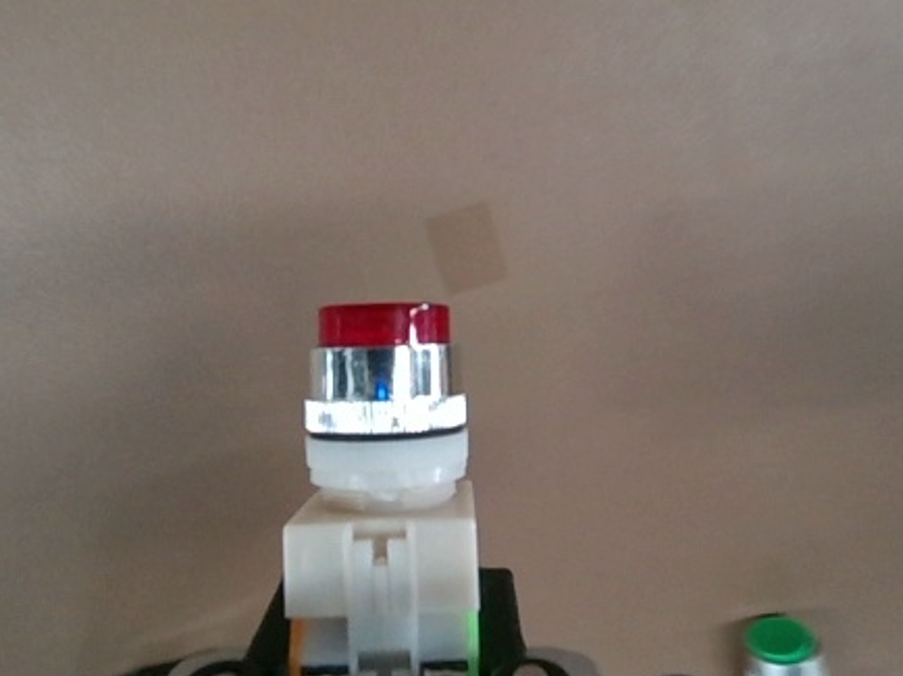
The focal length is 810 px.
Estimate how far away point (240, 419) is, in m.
0.309
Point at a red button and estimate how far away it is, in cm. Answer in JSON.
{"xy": [381, 323], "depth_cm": 13.3}
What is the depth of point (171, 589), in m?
0.325
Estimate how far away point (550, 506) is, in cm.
31.4
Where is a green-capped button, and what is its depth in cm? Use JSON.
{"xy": [779, 639], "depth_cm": 30.7}
